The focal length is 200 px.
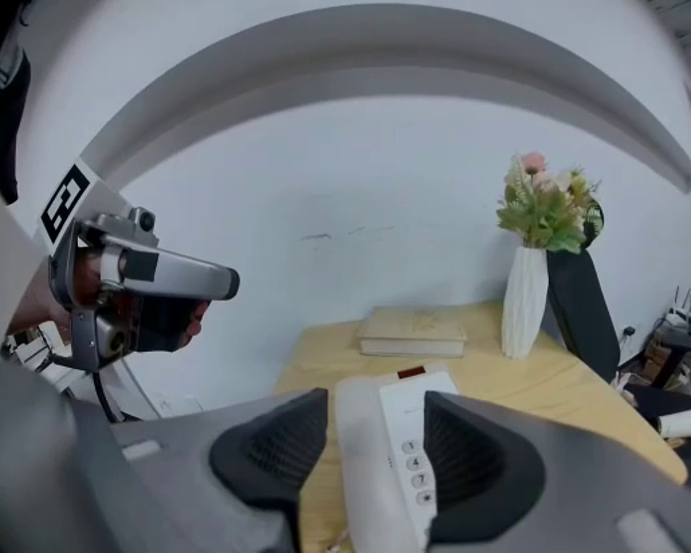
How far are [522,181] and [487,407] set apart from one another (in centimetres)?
33.9

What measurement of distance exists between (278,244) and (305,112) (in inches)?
14.24

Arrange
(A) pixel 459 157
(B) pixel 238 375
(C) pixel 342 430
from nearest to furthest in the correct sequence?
(C) pixel 342 430 < (A) pixel 459 157 < (B) pixel 238 375

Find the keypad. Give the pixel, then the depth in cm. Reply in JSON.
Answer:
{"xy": [415, 466], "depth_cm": 14.9}

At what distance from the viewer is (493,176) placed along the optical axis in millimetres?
448

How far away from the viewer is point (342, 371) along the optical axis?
0.39 meters

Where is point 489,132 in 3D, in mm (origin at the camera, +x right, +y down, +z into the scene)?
(381, -414, 415)

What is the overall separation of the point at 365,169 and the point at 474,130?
325 mm

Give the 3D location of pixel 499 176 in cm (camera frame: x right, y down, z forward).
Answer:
(42.3, -29.3, 44.4)

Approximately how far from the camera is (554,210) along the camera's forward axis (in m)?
0.19

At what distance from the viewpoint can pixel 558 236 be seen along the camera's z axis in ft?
0.64

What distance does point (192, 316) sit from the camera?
0.16 m

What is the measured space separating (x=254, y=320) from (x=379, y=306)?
15.60 inches

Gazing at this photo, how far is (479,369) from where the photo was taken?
304 mm

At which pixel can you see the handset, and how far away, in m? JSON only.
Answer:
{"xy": [362, 474], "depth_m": 0.150}

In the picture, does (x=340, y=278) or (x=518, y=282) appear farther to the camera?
(x=340, y=278)

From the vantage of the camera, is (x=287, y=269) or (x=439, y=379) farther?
(x=287, y=269)

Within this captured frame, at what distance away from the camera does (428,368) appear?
0.833 ft

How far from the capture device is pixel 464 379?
29.6 centimetres
